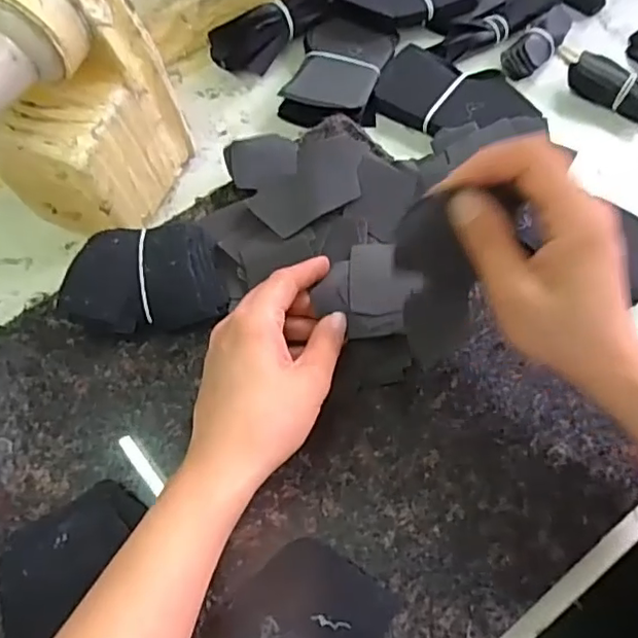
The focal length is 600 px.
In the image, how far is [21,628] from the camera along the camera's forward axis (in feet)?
1.106

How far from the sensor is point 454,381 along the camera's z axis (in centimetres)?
39.9

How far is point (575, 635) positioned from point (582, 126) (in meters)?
0.855

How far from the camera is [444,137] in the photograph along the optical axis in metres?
0.465

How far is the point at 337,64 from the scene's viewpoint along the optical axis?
0.530 metres

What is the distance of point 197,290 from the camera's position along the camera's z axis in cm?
40.7

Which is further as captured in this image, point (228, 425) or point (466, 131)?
point (466, 131)

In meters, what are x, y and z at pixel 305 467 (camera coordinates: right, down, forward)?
(-0.009, 0.094, 0.381)

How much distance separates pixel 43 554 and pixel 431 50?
490 millimetres

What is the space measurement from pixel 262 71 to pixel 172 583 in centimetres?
43.9

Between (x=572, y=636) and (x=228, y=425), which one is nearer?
(x=228, y=425)

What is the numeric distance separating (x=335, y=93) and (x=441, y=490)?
33.8 cm

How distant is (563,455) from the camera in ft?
1.233

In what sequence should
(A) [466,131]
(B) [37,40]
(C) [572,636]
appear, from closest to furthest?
(B) [37,40] < (A) [466,131] < (C) [572,636]

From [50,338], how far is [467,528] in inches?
12.09

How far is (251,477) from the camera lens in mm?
298

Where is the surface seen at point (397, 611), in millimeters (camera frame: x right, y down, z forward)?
(45, 167, 342)

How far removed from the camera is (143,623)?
0.848 feet

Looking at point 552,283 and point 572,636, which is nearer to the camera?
point 552,283

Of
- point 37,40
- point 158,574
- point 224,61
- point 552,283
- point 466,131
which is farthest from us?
point 224,61

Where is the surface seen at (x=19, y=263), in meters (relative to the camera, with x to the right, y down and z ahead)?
(-0.241, -0.044, 0.483)

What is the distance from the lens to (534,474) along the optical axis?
372mm

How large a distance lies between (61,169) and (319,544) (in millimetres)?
288
